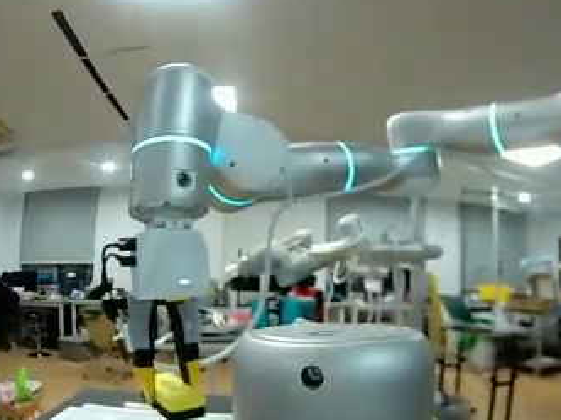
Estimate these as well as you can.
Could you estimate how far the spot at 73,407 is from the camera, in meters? Approximately 0.46 meters.
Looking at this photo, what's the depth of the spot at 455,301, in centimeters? Approximately 216 centimeters.
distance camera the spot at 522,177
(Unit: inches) Approximately 168 inches.
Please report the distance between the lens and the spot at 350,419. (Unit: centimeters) Approximately 6 centimeters.
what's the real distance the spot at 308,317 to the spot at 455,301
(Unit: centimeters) Approximately 127 centimeters.
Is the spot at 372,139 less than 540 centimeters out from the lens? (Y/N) Y.
